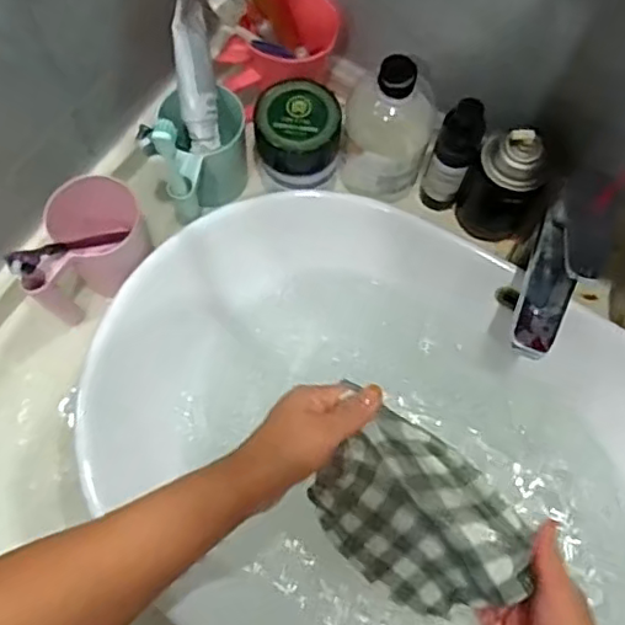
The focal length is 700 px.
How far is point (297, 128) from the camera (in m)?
0.595
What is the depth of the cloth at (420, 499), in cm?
53.3
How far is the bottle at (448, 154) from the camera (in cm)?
63.3
